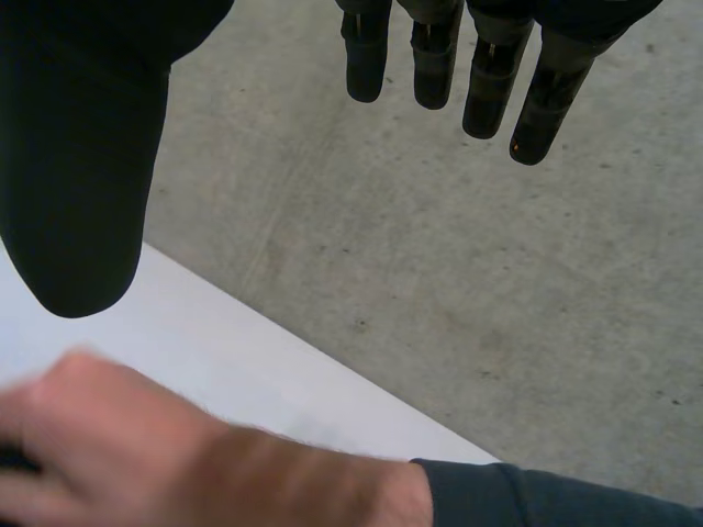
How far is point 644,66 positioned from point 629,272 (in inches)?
10.59

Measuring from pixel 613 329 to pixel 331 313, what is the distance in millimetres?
414

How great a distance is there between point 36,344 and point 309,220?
0.40 meters

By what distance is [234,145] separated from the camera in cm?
71.9

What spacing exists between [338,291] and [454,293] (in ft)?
0.59

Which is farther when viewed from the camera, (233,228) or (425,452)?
(233,228)

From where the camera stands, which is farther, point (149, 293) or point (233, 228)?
point (233, 228)

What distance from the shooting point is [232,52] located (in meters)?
0.70

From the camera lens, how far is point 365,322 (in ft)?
2.29

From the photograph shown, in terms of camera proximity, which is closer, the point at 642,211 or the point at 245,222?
the point at 642,211

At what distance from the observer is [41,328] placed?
0.45 meters

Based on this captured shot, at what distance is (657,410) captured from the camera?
59.9cm

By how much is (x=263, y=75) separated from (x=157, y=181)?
26.8 cm

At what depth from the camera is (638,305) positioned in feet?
1.93

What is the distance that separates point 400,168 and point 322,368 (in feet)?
1.07

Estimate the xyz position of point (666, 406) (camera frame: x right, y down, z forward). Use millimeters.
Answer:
(443, 205, 596)

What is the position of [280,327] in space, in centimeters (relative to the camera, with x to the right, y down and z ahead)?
(-11.3, 11.4, 72.9)

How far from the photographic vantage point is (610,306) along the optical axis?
23.56 inches

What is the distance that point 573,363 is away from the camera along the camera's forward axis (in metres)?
0.62

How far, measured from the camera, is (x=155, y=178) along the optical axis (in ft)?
2.52

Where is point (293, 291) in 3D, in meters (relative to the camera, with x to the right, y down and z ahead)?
(-0.090, 0.053, 0.723)
